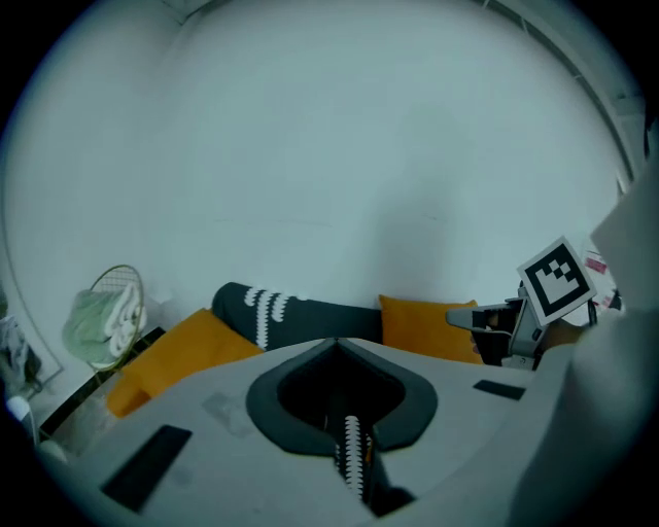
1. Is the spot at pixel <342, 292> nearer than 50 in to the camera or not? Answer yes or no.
Yes
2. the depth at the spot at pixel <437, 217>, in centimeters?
42.9 cm
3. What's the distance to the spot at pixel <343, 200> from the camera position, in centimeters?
46.1 cm
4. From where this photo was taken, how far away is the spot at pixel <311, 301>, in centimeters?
57.4 cm
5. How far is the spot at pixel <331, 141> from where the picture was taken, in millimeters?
408 mm
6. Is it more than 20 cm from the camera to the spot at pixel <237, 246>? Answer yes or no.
Yes
